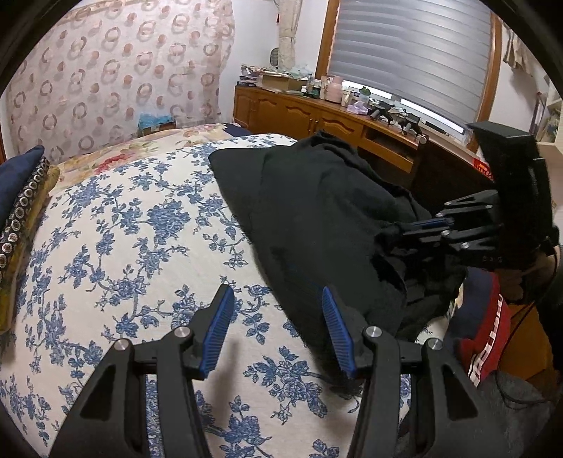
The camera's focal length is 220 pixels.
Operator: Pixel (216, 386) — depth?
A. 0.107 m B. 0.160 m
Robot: A.
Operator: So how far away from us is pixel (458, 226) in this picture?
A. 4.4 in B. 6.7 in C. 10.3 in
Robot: B.
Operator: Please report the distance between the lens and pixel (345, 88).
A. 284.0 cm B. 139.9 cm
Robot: B.
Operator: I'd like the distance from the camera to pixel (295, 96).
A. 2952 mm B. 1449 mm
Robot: B.
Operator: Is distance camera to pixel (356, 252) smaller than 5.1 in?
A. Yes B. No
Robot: B.
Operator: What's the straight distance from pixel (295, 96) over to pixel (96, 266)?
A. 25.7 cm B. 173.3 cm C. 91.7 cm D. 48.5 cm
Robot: B.
